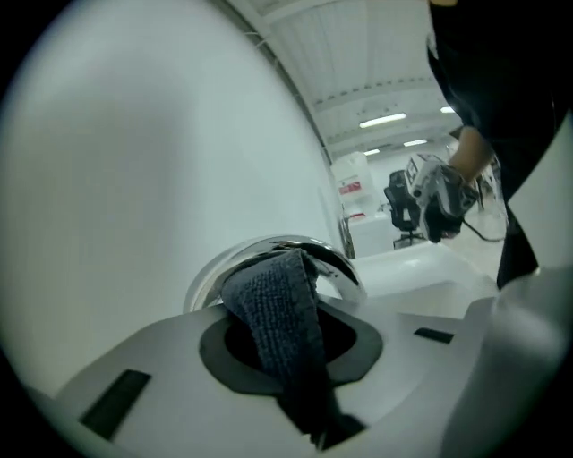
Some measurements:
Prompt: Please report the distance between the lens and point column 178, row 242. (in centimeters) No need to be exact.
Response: 15 cm

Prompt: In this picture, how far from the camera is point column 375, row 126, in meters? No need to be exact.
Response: 2.90 m

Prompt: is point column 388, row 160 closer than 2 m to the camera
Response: no

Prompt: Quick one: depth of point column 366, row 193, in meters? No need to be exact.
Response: 0.82 m

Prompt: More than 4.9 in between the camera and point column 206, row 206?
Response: yes

